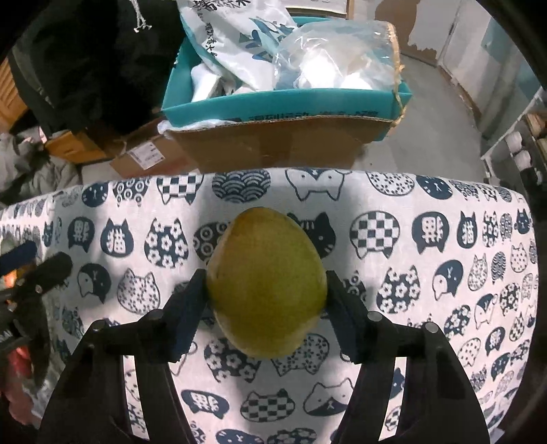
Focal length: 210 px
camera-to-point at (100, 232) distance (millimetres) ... 147
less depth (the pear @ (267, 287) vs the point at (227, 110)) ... pear @ (267, 287)
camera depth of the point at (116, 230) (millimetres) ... 147
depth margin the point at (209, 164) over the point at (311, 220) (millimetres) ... 217
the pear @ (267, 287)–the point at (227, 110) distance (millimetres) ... 229
